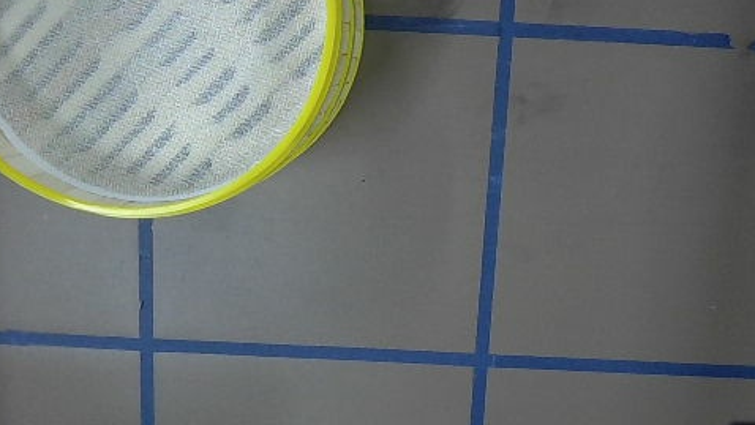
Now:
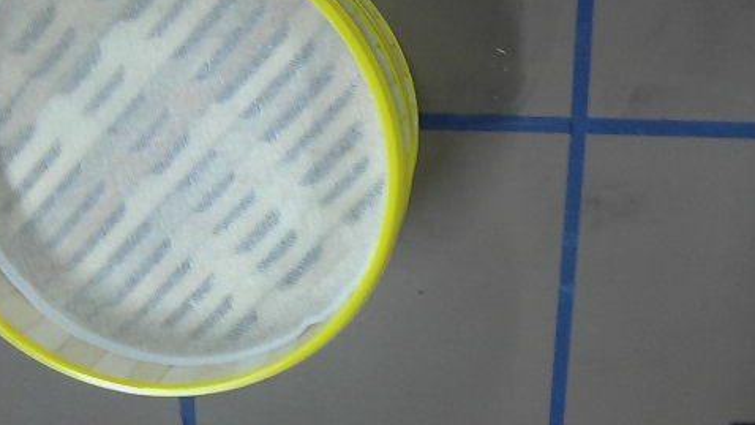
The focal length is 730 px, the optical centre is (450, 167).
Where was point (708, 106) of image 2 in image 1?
[618, 15]
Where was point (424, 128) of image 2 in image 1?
[370, 28]
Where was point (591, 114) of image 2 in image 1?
[517, 19]
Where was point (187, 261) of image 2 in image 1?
[151, 111]
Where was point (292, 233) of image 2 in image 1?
[246, 87]
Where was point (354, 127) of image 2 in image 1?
out of view
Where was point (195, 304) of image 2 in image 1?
[156, 150]
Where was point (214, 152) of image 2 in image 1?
[180, 12]
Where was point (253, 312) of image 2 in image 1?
[208, 159]
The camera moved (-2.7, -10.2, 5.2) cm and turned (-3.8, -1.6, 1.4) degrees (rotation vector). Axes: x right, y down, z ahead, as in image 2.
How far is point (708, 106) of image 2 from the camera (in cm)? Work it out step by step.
Same point in image 1: (618, 15)
Lens distortion: small
Without the rotation = (618, 15) rotated by (3.8, 1.6, -1.4) degrees = (638, -42)
Disparity in y = -42 - 106 = -148 px
Pixels from centre = -42 - 167 = -209 px
Depth = (focal length * move down - pixels from centre * move ahead) / disparity = (730 * (-10.2) - (-209) * 5.2) / (-148) = (-7446 - (-1086.8)) / (-148) = -6359.2 / (-148) = 43.0 cm
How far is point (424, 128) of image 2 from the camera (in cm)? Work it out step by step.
Same point in image 1: (370, 28)
Lens distortion: small
Without the rotation = (370, 28) rotated by (3.8, 1.6, -1.4) degrees = (386, -21)
Disparity in y = -21 - 128 = -149 px
Pixels from centre = -21 - 167 = -188 px
Depth = (focal length * move down - pixels from centre * move ahead) / disparity = (730 * (-10.2) - (-188) * 5.2) / (-149) = (-7446 - (-977.6)) / (-149) = -6468.4 / (-149) = 43.4 cm
